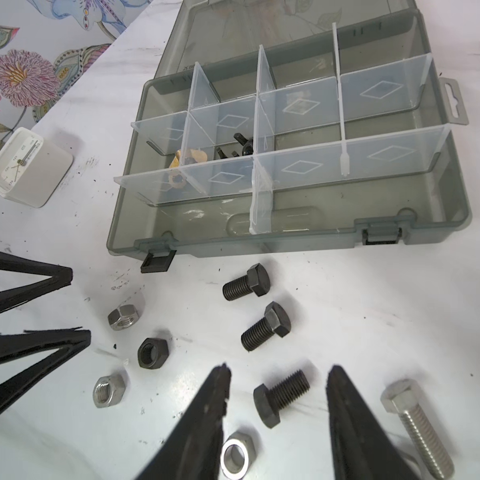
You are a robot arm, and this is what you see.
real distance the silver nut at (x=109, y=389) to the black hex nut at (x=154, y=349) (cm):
6
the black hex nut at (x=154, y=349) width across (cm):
3
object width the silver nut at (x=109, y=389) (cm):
3
